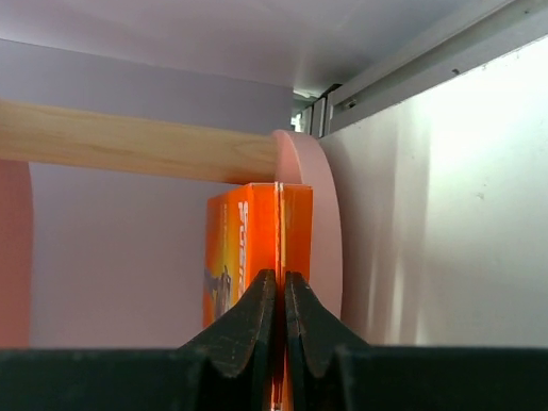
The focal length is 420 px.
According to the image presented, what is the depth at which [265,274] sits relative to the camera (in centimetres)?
13.8

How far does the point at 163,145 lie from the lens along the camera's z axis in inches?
8.88

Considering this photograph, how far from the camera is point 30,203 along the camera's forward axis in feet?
0.97

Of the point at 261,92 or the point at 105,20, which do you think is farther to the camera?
the point at 261,92

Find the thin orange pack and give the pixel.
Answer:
[254,229]

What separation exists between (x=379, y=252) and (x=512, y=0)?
3.96 inches

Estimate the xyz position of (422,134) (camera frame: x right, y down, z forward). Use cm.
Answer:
(5.4, -2.5, 15.0)

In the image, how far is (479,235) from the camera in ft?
0.38

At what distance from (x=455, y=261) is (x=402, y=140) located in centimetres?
5.8

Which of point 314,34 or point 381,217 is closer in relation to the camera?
point 381,217

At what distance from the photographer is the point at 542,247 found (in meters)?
0.10

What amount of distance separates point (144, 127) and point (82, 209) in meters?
0.13

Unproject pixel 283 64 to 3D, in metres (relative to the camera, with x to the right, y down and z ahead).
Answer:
(0.007, -0.103, 0.312)

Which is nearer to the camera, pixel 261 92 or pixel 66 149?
pixel 66 149

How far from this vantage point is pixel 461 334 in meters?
0.12

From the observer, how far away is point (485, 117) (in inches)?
4.74

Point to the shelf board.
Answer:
(318, 225)

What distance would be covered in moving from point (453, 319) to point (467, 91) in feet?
0.23

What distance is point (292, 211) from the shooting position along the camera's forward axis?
0.475 ft
